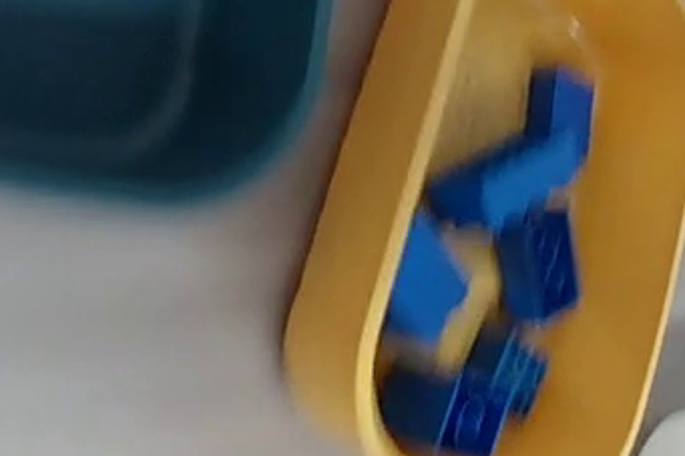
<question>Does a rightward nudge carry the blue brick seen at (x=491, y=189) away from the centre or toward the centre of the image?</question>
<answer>Away from the centre.</answer>
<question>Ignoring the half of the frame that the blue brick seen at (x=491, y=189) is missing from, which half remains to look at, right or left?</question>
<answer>Right.</answer>
